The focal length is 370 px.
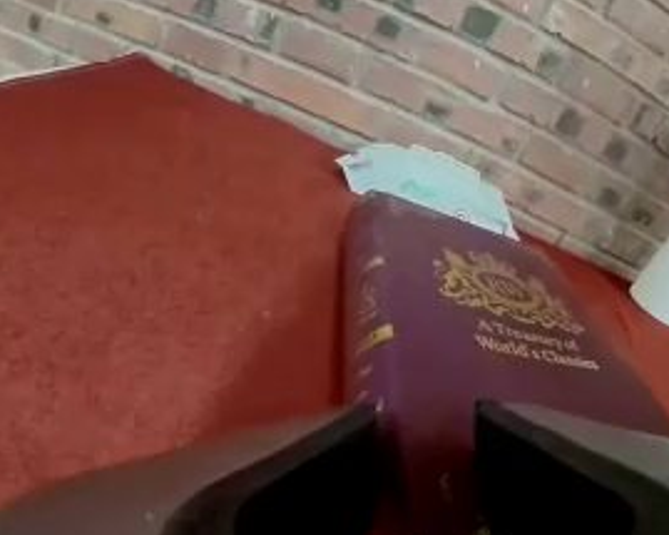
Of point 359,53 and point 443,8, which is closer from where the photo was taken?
point 443,8

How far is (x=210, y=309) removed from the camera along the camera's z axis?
0.202m

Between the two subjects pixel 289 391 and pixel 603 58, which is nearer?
pixel 289 391

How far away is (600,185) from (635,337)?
23.0cm

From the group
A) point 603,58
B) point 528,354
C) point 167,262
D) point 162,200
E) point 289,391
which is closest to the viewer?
point 528,354

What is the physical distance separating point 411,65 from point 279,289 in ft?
1.181

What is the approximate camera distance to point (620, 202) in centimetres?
44.4

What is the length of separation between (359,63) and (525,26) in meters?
0.222

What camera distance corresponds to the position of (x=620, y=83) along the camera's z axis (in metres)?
0.365

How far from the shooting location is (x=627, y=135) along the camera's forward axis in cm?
39.6

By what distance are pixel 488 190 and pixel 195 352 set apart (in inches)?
13.53

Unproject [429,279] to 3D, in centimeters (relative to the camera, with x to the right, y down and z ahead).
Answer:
(4.0, 0.6, 15.7)

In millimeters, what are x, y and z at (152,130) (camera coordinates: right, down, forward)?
(-178, -126, 341)

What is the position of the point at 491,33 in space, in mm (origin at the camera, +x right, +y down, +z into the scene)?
(186, -293, 385)

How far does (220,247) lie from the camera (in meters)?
0.244

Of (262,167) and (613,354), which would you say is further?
(262,167)

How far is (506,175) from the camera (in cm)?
47.2

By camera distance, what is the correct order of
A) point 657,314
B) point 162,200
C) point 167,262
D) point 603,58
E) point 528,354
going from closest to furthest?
point 528,354
point 167,262
point 162,200
point 603,58
point 657,314

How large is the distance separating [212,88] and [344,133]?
0.673ft

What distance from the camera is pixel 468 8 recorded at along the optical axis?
14.84 inches

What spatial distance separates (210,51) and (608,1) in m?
0.546

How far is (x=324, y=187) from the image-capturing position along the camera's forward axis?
1.227 feet

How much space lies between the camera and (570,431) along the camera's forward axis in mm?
71
